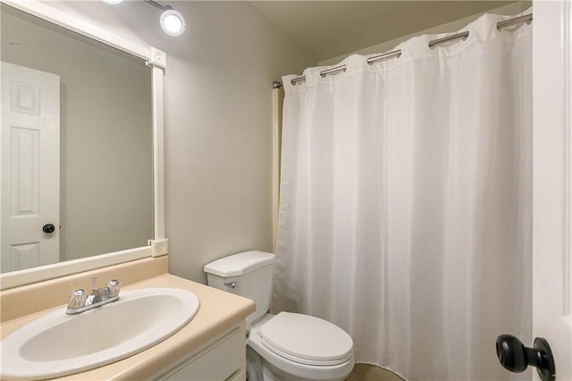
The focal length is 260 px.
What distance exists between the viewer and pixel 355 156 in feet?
5.02

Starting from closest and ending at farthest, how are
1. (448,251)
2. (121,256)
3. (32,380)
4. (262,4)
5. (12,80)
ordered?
(32,380), (12,80), (121,256), (448,251), (262,4)

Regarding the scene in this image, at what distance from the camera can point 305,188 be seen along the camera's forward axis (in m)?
1.74

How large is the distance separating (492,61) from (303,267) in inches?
59.2

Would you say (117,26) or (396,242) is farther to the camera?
(396,242)

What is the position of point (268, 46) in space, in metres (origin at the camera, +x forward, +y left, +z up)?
(1.82, 0.12, 1.03)

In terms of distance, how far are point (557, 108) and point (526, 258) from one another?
1.08 metres

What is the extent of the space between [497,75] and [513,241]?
0.77m

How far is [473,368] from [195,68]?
2003mm

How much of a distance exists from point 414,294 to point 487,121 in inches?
36.5

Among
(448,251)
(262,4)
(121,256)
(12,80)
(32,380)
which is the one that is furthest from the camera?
(262,4)

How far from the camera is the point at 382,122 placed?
148 cm

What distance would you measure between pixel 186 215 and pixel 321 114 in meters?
1.05

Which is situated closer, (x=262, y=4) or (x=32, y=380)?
(x=32, y=380)

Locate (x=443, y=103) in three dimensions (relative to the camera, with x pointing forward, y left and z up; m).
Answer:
(1.30, -0.80, 0.44)

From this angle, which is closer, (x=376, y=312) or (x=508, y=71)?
(x=508, y=71)

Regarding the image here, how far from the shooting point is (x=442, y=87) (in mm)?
1304

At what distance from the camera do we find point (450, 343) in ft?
4.17

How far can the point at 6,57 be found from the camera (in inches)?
31.1

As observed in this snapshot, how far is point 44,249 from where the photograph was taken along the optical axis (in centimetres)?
88

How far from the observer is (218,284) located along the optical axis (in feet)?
4.40

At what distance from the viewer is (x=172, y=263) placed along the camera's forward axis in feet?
4.05

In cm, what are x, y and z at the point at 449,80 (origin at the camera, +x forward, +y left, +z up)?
(130, -83, 56)
